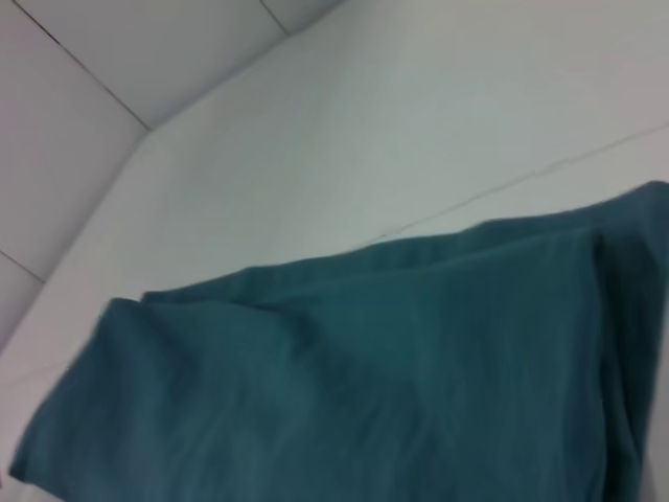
In this image, the depth of the spot at (533, 392) is roughly 0.28 metres.
Out of the spot at (210, 81) and the spot at (208, 277), the one further from the camera is the spot at (210, 81).
The 3D distance between the spot at (128, 287) and the spot at (208, 277) comes to 0.18 metres.
